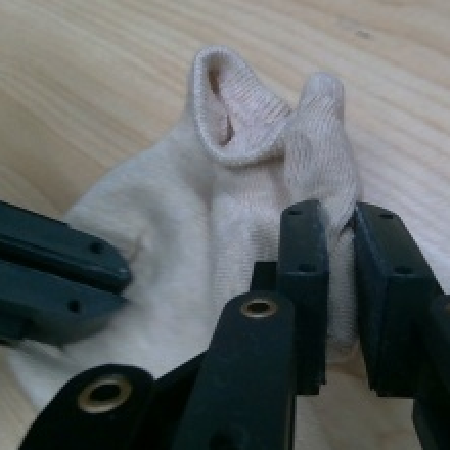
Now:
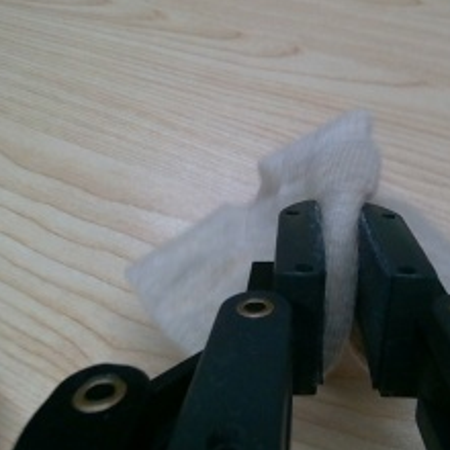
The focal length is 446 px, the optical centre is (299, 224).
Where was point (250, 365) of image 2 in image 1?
on the gripper
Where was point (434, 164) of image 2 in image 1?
out of view
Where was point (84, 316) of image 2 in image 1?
out of view
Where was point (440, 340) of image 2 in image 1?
on the gripper
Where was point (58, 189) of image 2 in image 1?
out of view
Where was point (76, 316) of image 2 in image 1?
out of view
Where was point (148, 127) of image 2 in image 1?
out of view
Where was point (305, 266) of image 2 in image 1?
on the gripper
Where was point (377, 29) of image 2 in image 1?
out of view
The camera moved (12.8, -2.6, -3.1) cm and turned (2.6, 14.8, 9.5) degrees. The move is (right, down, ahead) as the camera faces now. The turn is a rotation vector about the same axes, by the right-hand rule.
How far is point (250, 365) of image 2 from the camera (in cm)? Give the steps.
Same point in image 1: it moves with the camera, so can't triangulate
Estimated depth ~ 5.9 cm
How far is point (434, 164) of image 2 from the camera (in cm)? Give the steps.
Same point in image 1: out of view, so can't triangulate
Estimated depth ~ 18.4 cm
